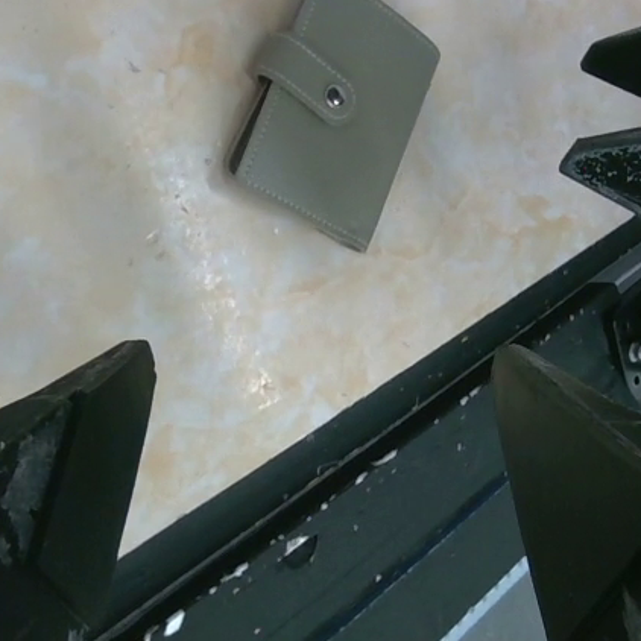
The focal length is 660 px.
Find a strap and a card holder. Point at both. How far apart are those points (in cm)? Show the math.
Strap: at (290, 64), depth ~ 26.8 cm
Card holder: at (345, 67), depth ~ 28.3 cm
Gap across the image ~ 2.3 cm
Depth gap = 28.3 - 26.8 = 1.5 cm
Straight-line distance = sqrt(gap across the image**2 + depth gap**2) = sqrt(2.3**2 + 1.5**2) = 2.7 cm
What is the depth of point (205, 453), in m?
0.281
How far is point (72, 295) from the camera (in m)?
0.246
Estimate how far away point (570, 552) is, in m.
0.101
